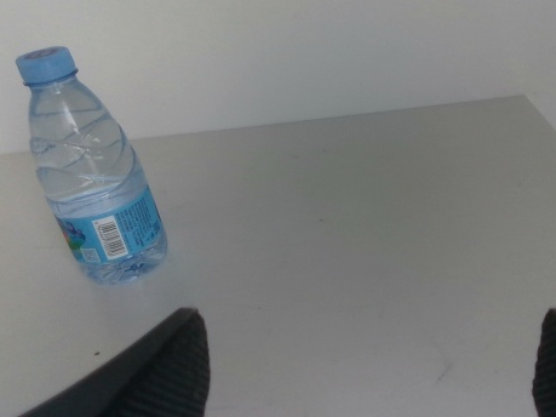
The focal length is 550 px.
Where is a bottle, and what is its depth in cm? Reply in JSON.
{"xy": [91, 170], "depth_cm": 35.8}
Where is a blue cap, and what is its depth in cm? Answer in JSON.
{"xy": [47, 64], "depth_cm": 33.2}
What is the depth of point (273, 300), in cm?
36.9
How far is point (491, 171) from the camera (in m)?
0.484
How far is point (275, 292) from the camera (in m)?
0.375
